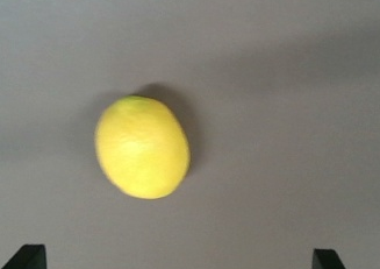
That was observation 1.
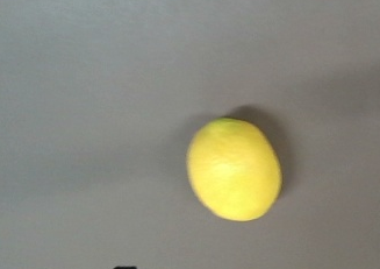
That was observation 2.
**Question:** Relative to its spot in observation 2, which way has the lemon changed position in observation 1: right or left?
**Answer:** left

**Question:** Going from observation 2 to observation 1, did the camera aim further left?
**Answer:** no

